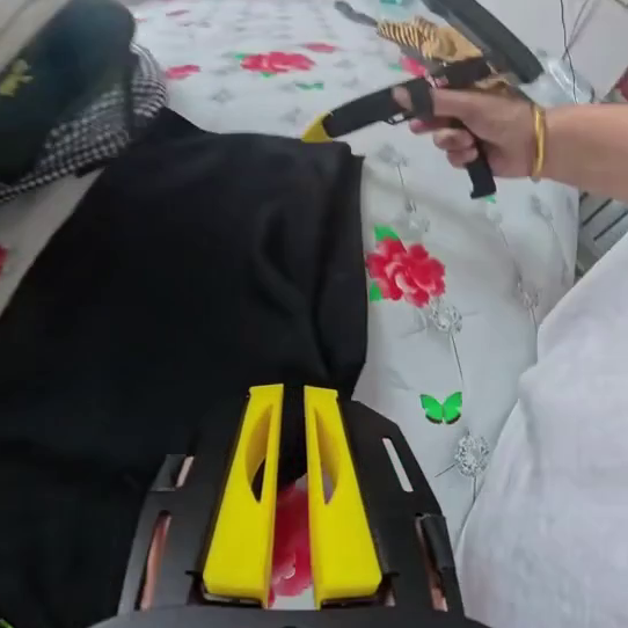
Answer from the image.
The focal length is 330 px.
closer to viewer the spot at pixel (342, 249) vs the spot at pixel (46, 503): the spot at pixel (46, 503)
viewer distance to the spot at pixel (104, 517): 16.7 cm
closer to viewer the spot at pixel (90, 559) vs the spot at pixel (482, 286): the spot at pixel (90, 559)
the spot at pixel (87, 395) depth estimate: 20.7 cm
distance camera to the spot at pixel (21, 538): 14.1 cm
